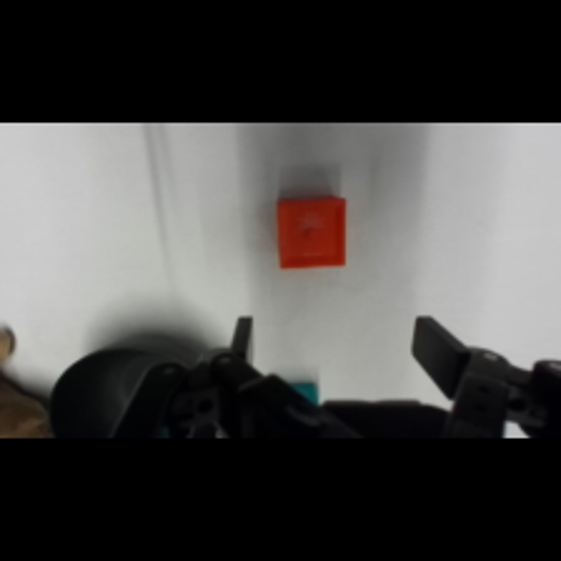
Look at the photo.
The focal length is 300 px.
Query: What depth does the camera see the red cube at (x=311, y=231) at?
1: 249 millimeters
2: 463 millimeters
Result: 1
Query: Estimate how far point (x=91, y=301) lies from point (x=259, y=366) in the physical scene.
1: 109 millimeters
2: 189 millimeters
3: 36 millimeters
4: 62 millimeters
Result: 2
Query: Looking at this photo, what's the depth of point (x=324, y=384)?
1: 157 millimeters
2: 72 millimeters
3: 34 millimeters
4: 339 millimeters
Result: 4
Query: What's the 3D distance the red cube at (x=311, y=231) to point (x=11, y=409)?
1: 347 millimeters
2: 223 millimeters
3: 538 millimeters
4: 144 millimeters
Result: 1
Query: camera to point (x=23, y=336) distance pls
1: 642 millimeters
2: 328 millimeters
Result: 2
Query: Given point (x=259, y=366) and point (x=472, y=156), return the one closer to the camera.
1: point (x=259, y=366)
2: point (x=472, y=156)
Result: 2
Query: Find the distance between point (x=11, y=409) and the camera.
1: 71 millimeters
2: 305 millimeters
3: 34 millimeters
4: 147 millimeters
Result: 2
